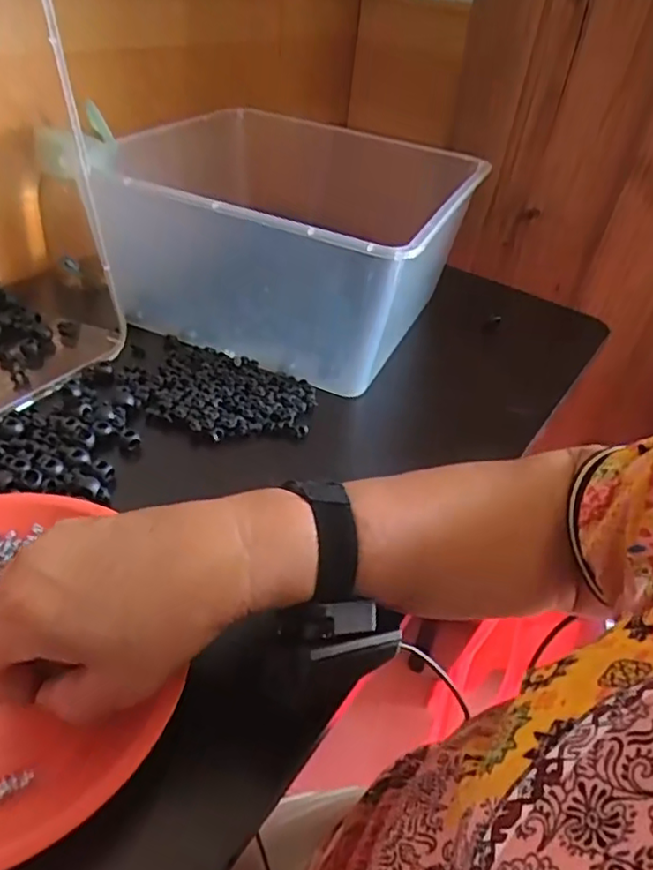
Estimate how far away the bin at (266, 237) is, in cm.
60.4
